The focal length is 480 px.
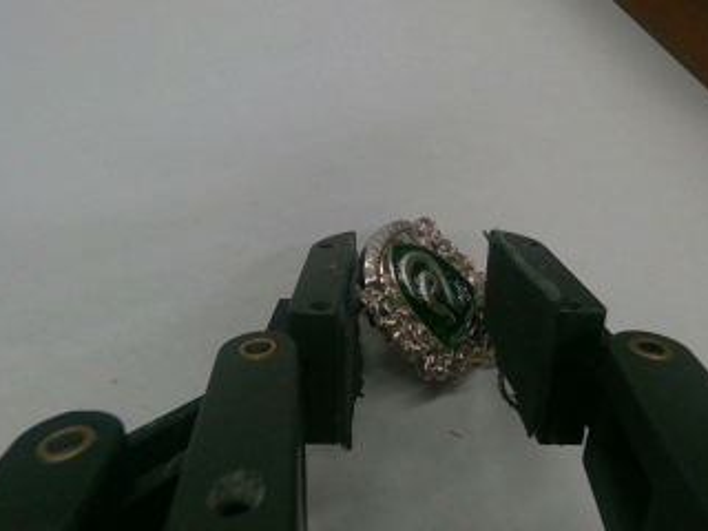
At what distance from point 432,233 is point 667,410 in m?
0.058

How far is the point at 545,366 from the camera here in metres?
0.070

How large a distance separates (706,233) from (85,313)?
0.523 ft

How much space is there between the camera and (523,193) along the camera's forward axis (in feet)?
0.427

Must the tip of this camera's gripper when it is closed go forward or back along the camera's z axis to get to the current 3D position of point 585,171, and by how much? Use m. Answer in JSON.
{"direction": "forward", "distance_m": 0.024}

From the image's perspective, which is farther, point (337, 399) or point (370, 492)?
point (370, 492)

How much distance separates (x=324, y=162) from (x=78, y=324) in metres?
0.072

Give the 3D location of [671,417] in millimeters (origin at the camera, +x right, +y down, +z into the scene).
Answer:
(35, 17, 52)

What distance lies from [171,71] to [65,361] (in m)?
0.091

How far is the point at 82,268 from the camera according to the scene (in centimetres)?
11.7

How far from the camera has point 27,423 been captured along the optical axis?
10.1 cm

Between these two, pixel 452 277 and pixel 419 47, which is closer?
pixel 452 277

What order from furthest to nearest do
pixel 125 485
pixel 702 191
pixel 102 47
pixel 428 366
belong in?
pixel 102 47, pixel 702 191, pixel 428 366, pixel 125 485

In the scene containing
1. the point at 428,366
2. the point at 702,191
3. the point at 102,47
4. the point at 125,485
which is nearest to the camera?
the point at 125,485

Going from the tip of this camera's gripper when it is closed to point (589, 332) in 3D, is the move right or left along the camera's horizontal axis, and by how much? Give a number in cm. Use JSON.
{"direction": "right", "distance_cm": 1.9}

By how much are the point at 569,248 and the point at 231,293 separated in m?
0.086

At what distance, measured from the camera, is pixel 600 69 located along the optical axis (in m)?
0.155

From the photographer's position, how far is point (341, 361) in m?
0.073

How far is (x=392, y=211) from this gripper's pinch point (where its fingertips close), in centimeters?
2.3

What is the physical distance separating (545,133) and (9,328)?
0.148 m

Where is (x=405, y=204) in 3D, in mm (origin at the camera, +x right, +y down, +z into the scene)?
(14, -16, 128)

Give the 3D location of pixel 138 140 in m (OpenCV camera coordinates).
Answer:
(-0.060, -0.035, 0.136)

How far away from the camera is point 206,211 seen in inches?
4.94

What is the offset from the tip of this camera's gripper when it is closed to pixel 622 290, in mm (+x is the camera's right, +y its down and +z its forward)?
(53, 4, 6)

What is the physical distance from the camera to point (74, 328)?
4.34 inches

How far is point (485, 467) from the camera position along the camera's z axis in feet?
0.321

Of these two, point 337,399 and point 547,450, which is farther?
point 547,450
